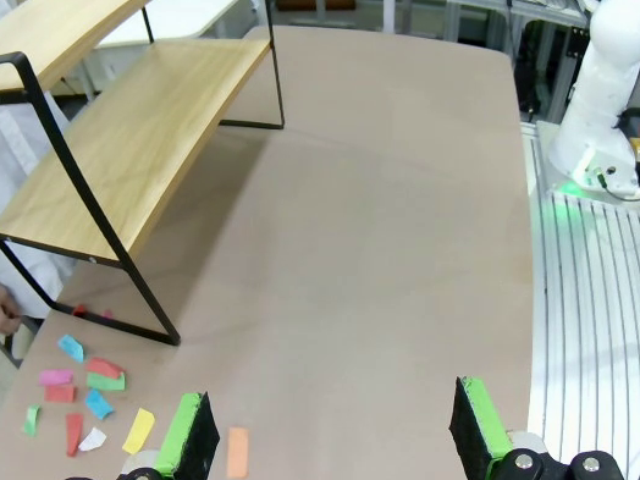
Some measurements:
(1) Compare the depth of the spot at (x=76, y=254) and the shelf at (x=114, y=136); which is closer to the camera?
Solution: the spot at (x=76, y=254)
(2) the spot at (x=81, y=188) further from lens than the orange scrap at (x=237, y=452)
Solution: no
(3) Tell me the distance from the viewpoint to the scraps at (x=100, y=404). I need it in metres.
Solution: approx. 0.426 m
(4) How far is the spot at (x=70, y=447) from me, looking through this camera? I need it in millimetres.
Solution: approx. 392 mm
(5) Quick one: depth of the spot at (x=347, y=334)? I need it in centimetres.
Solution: approx. 47.9 cm
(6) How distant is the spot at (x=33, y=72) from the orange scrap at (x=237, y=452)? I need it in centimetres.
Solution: approx. 37.3 cm
